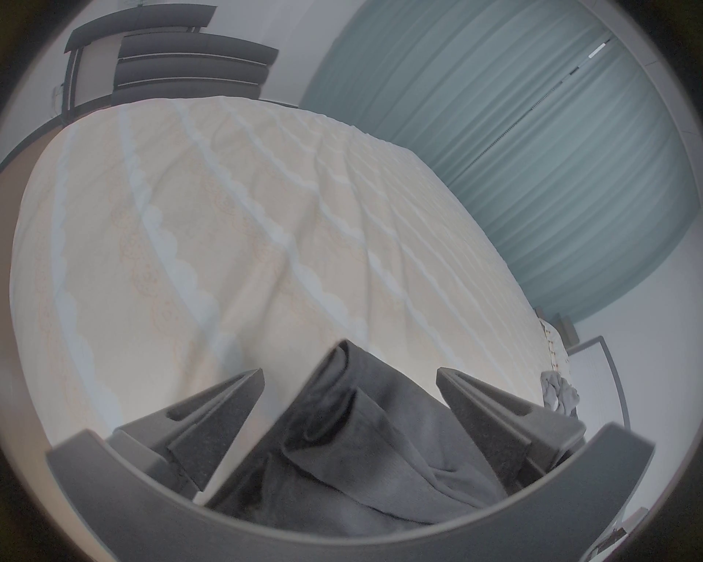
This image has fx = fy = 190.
* **measured distance the spot at <283, 205> to the spot at <209, 130> (millimeters):** 151
* **measured distance the spot at <504, 321> to the spot at <316, 399> (millimeters):** 500
* **measured distance the spot at <483, 190> to the spot at <520, 273> (millimeters):** 747
* **the spot at <504, 321> depth (millimeters):** 390
* **measured depth of the spot at <520, 273> (millimeters):** 1217
* **the spot at <209, 130> farther than the spot at <316, 399> by (millimeters):** 54
* **less depth (the spot at <283, 205> vs the spot at <483, 190>):** spot at <283, 205>
